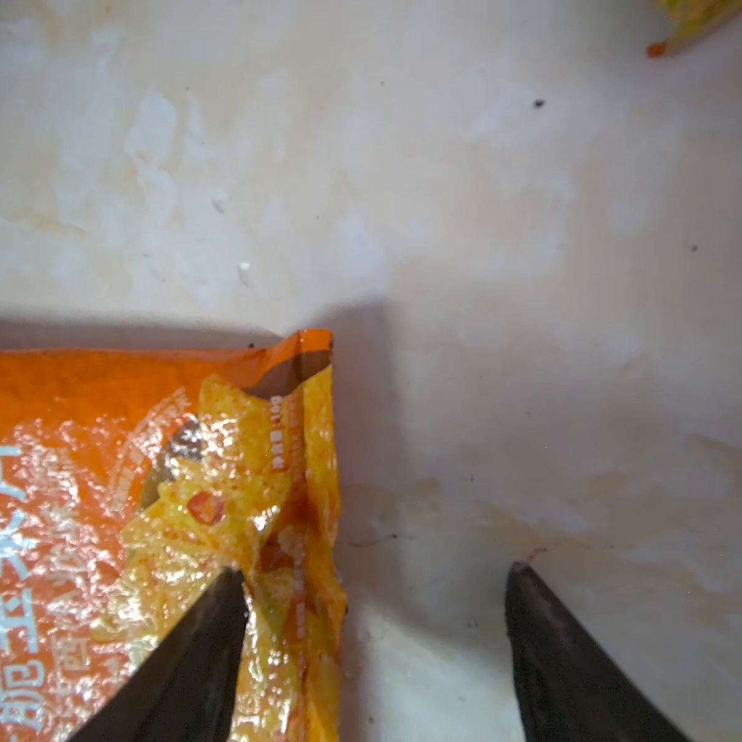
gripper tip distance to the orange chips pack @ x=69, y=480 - 8 centimeters.
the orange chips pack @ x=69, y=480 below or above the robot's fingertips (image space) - Above.
